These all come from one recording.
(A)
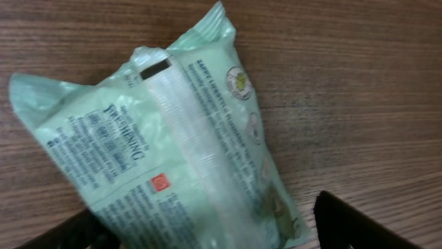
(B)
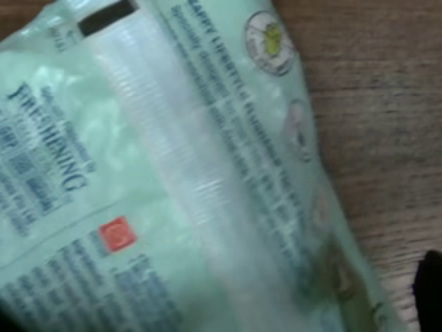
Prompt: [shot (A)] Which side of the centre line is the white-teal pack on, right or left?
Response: left

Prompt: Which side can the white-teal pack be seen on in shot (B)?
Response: left

